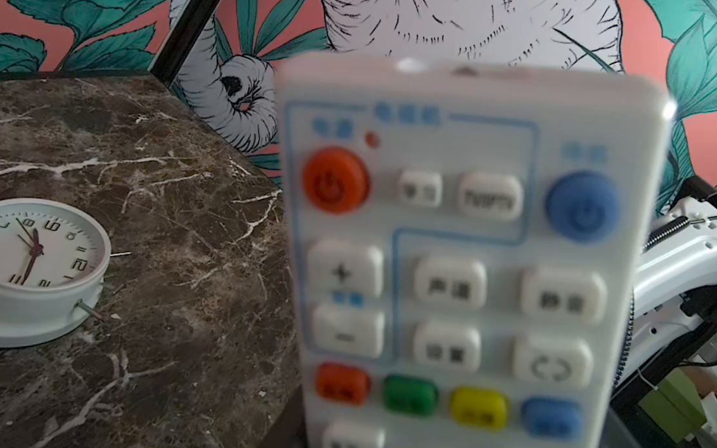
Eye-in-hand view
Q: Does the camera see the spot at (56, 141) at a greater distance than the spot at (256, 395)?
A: Yes
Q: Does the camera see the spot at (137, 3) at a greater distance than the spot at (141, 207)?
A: Yes
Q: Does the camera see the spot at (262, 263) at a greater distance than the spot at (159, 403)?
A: Yes
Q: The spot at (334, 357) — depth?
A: Close to 0.069 meters.
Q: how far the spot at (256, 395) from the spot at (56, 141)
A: 0.372 meters or so.
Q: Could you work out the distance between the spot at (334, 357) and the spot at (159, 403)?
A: approx 0.438 meters
